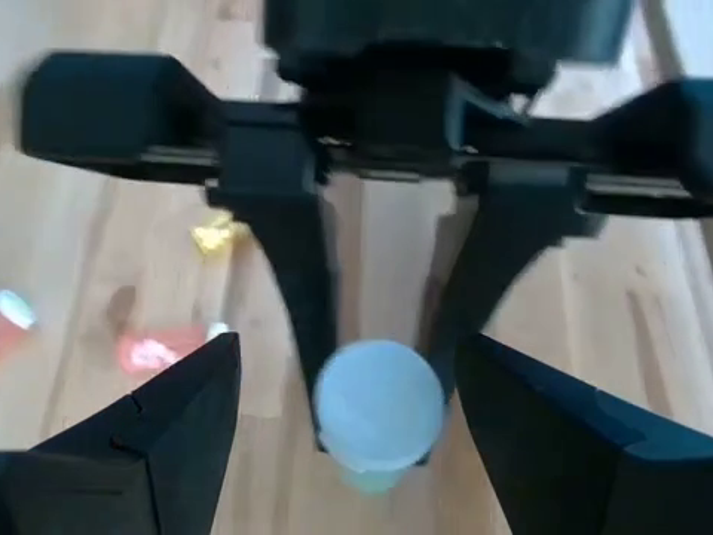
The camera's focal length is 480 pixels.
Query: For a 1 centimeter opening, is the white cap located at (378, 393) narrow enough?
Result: no
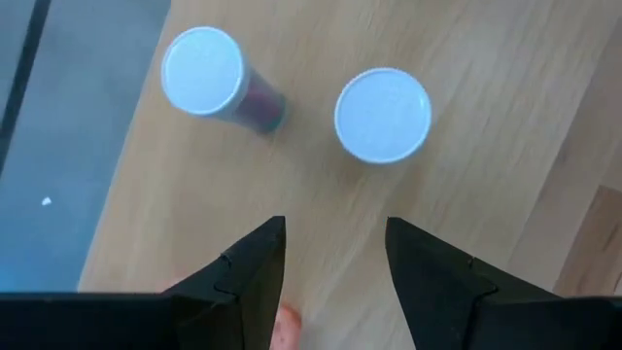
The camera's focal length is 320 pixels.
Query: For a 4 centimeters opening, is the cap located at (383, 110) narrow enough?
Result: yes
